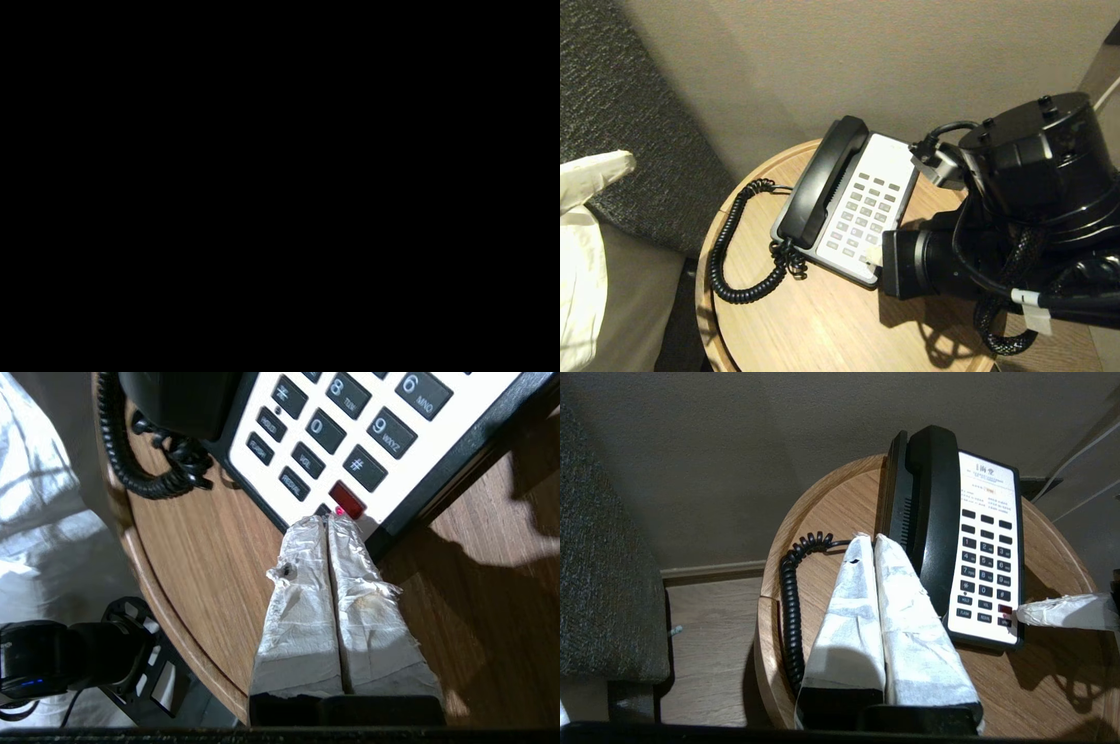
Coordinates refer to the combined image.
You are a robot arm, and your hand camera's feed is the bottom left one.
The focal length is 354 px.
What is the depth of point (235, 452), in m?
0.15
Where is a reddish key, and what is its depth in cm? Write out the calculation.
Location: (348, 499)
Endpoints: (333, 486), (361, 515)
Size in the image = sqrt((361 - 333)^2 + (515 - 486)^2) = 40 px
True size: about 1.5 cm
Distance from the camera = focal length * true size / size in the image = 354 * 1.5 / 40 = 13.3 cm
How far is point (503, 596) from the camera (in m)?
0.14
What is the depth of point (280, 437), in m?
0.14
